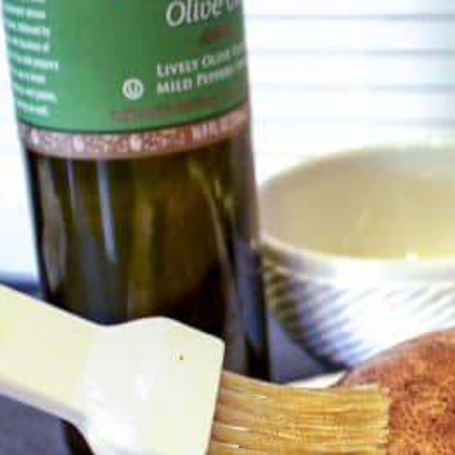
In the depth comparison of the brush bristle at [296, 433] and the white ceramic bowl at [435, 243], the closer one is the brush bristle.
The z-distance from the camera to the surface at [125, 400] is 45.5 cm.
Seen from the camera, the surface at [179, 201] lies at a depth of 53.4 cm.
